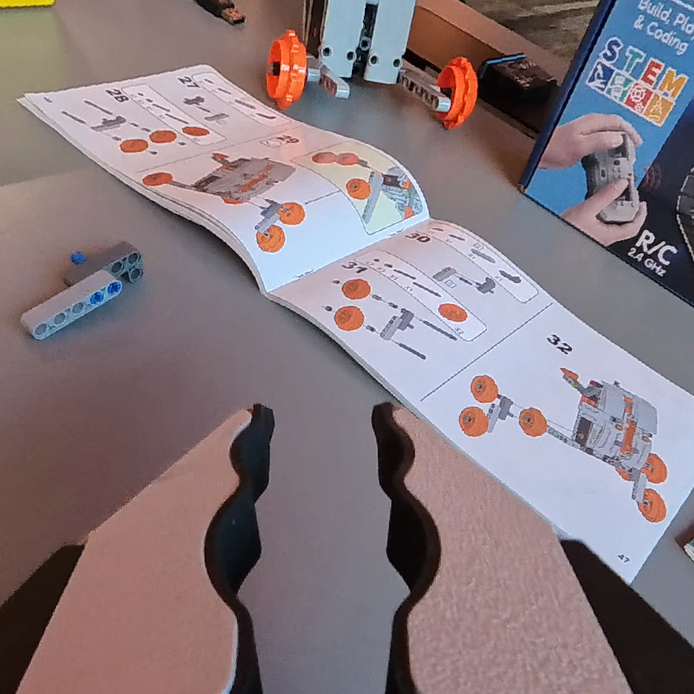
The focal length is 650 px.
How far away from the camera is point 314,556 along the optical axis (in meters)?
0.199

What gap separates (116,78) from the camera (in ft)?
1.342

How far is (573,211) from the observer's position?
1.337 feet

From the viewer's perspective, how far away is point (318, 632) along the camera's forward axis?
0.590 feet

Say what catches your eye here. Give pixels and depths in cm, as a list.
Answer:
- open instruction booklet (364, 279): 30.8 cm

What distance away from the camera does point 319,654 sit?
17.5cm
